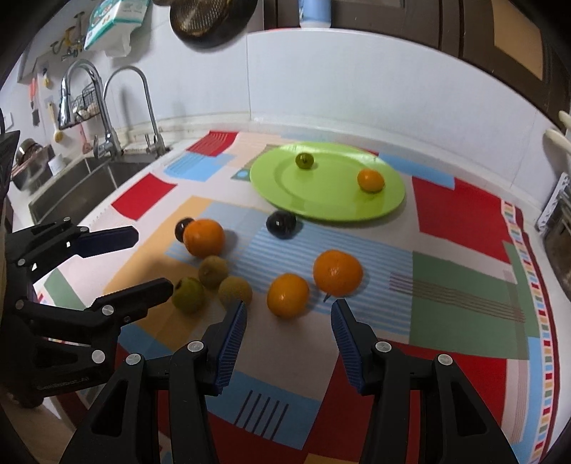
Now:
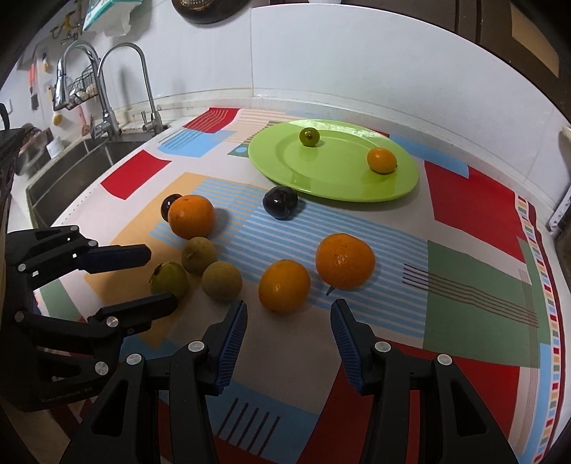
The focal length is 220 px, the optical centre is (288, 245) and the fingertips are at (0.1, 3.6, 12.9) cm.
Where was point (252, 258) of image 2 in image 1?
[259, 273]
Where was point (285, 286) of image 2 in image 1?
[288, 295]
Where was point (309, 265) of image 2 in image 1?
[308, 277]
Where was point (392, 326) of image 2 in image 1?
[380, 326]
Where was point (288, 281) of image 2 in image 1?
[290, 291]
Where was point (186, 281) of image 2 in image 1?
[203, 293]
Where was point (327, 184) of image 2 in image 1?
[322, 205]
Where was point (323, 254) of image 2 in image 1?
[319, 267]
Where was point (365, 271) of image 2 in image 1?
[354, 280]
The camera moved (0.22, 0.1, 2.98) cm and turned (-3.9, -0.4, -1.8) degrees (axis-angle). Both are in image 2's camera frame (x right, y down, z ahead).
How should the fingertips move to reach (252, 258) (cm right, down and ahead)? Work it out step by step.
Same point in image 1: (259, 273)
Lens distortion: small
Without the rotation = (259, 273) rotated by (3.9, 0.4, 1.8) degrees = (260, 257)
Disparity in x = 260 - 252 = 8 px, too small to triangulate
Estimated depth ≈ 17.0 cm
Right of the camera = (x - centre x) × depth / focal length = (252 - 288) × 17.0 / 220 = -2.8 cm
Down from the camera = (y - centre y) × depth / focal length = (258 - 245) × 17.0 / 220 = 1.0 cm
From the fingertips = (right, down, depth) - fingertips = (-2.8, 1.0, 17.0) - (0.1, 3.6, 12.9) = (-2.9, -2.6, 4.1) cm
Between the fingers? no
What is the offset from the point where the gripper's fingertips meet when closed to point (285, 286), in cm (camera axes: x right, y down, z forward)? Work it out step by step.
Same point in image 1: (288, 295)
Lens distortion: small
Without the rotation = (288, 295) rotated by (3.9, 0.4, 1.8) degrees = (288, 279)
Disparity in y = 279 - 286 = -7 px, too small to triangulate
Estimated depth ≈ 12.6 cm
Right of the camera = (x - centre x) × depth / focal length = (285 - 288) × 12.6 / 220 = -0.2 cm
Down from the camera = (y - centre y) × depth / focal length = (286 - 245) × 12.6 / 220 = 2.3 cm
From the fingertips = (right, down, depth) - fingertips = (-0.2, 2.3, 12.6) - (0.1, 3.6, 12.9) = (-0.3, -1.3, -0.3) cm
Between the fingers? maybe
